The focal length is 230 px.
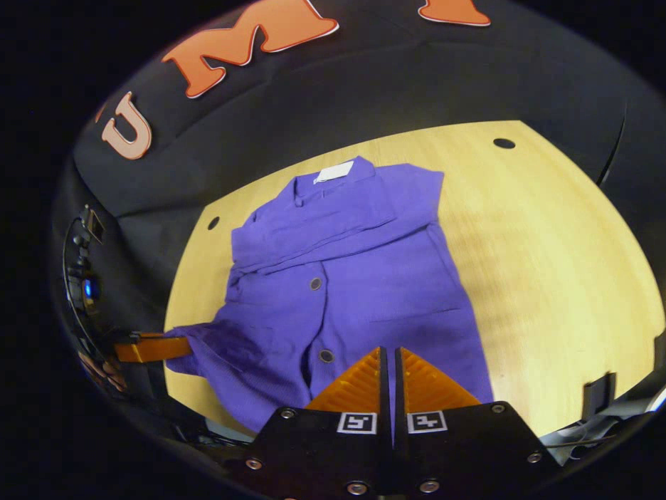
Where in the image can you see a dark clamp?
(598, 393)

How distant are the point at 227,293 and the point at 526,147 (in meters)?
0.745

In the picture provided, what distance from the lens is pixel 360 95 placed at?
0.399 m

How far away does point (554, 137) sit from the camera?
0.372 meters

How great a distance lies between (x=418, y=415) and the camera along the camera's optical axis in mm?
59

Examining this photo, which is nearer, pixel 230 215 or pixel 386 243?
pixel 386 243

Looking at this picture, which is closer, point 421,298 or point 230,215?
point 421,298

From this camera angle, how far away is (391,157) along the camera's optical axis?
18.84 inches

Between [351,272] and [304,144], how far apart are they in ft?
1.450

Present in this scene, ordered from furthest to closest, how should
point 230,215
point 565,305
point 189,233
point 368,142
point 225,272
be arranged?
point 189,233 > point 230,215 > point 368,142 > point 225,272 > point 565,305

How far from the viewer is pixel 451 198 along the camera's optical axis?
33.9cm

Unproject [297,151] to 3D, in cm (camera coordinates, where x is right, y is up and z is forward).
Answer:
(-11.0, 30.6, 57.7)

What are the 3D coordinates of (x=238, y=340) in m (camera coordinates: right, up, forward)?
(-0.155, -0.153, 0.308)

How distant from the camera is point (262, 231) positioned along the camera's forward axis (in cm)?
46.8

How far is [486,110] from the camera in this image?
1.277ft

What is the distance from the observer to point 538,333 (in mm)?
165

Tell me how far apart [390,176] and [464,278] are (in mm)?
279

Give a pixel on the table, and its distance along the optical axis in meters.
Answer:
(551,265), 0.197 meters

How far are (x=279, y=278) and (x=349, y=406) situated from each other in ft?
0.977
